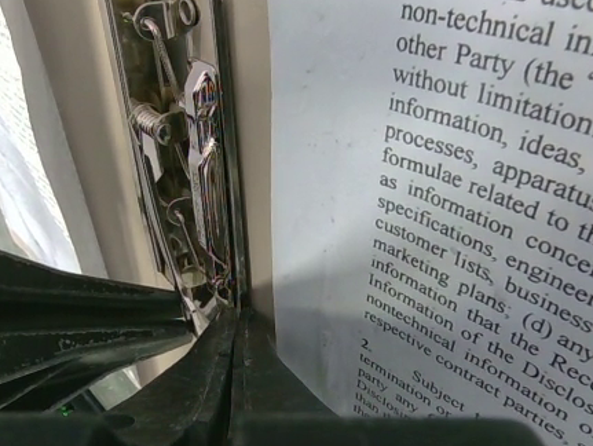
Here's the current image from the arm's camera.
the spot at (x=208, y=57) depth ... 110 mm
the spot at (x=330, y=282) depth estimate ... 113 mm
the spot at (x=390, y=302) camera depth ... 103 mm
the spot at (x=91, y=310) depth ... 143 mm
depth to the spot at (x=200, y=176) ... 125 mm
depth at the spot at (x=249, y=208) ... 125 mm
